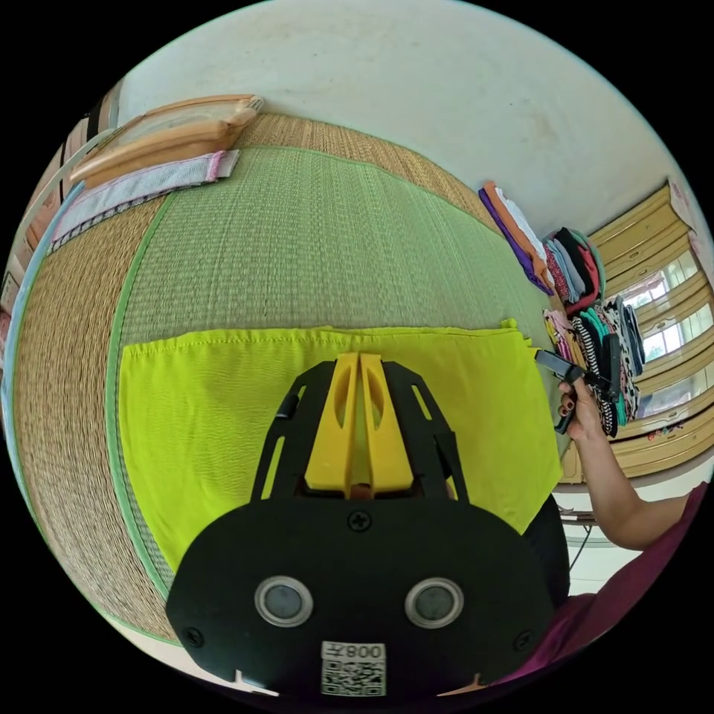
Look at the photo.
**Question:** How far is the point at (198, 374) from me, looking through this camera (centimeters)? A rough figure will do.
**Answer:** 15 centimeters

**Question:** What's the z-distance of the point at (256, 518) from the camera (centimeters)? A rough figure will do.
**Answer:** 4 centimeters

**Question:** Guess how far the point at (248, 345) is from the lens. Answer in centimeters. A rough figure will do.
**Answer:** 18 centimeters

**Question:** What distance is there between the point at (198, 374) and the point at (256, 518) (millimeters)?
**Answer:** 160 millimeters

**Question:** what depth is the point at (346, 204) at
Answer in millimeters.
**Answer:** 356 millimeters

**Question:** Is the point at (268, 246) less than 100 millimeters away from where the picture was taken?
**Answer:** No

